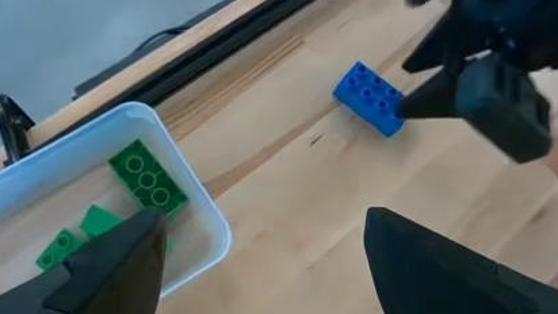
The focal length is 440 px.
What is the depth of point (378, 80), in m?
0.382
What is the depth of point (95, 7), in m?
1.381
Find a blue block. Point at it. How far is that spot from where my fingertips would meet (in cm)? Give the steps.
Where the fingertips would meet: pixel (273, 229), depth ≈ 11.0 cm
Blue block: pixel (363, 92), depth ≈ 37.7 cm
Forward = object depth - fingertip depth = 37.7 - 11.0 = 26.7 cm
Right of the fingertips ≈ 10.2 cm
Down from the fingertips ≈ -7.1 cm
Total distance = √(forward² + right² + down²) = √(26.7² + 10.2² + (-7.1)²) = 29.5 cm
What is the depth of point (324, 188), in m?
0.370
